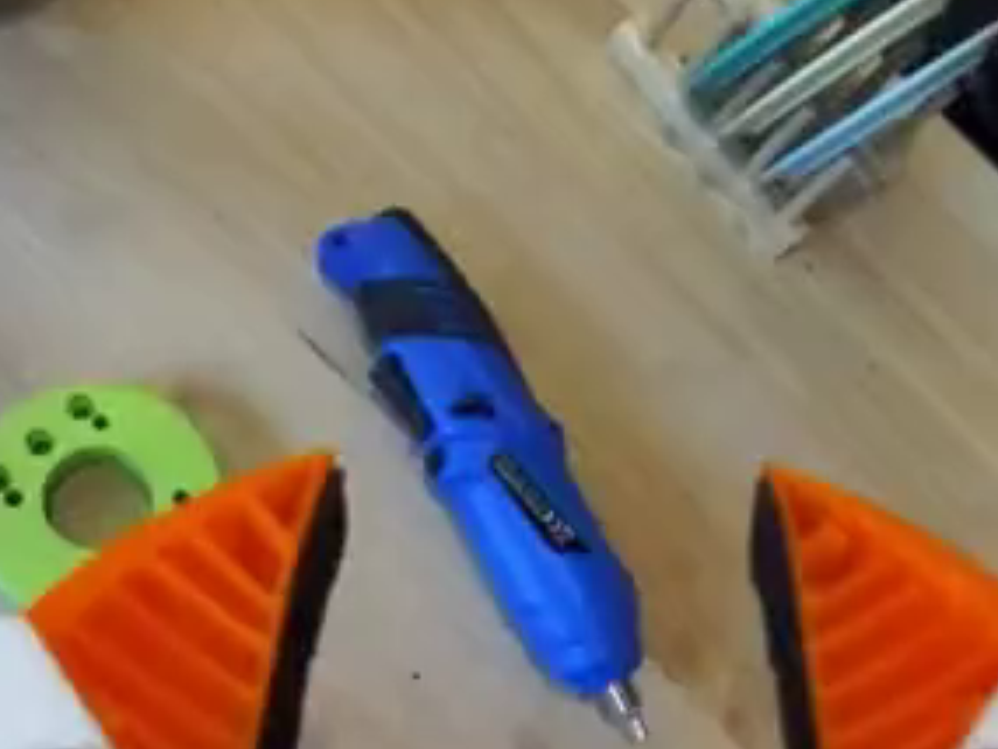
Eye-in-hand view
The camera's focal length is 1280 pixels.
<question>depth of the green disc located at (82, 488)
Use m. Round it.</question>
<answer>0.47 meters</answer>
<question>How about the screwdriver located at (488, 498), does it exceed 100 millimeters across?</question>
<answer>no</answer>
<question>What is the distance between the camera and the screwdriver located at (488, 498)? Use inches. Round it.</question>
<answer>18 inches</answer>
